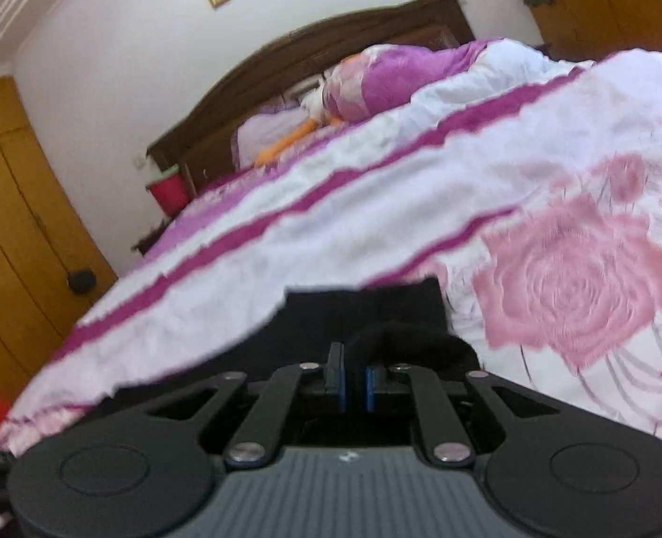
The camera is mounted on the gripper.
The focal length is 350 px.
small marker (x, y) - no small marker visible
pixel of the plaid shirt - not visible
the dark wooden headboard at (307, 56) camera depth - 5.7 ft
